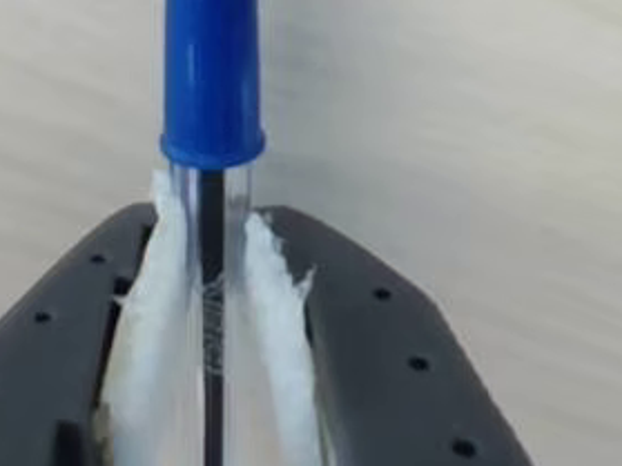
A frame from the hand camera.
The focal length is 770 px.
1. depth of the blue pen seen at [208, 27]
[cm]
9.6 centimetres
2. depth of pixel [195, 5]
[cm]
9.5 centimetres
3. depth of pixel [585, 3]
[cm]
12.8 centimetres
